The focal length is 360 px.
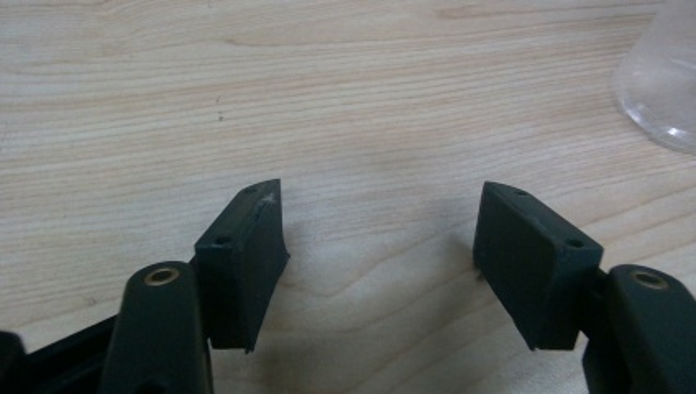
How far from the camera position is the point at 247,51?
14.1cm

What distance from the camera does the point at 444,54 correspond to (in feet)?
0.464

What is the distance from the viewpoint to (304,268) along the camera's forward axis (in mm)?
103

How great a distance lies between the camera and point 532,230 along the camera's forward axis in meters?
0.070

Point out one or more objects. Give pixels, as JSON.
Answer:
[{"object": "clear plastic container", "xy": [662, 91]}]

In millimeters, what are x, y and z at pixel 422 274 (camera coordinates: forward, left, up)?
(103, -22, -23)

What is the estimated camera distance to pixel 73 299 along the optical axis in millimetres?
99

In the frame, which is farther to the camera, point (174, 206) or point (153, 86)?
point (153, 86)

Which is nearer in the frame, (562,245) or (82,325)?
(562,245)

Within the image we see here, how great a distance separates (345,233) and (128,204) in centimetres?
6.9

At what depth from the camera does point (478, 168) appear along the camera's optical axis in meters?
0.119

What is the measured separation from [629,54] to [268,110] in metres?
0.141

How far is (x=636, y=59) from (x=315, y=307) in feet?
0.488

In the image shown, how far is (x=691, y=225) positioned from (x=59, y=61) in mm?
229

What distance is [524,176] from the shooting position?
0.385ft

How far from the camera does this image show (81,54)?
0.139m

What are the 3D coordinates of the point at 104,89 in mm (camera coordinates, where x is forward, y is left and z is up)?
(132, 90, 40)

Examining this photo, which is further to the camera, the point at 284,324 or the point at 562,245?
the point at 284,324
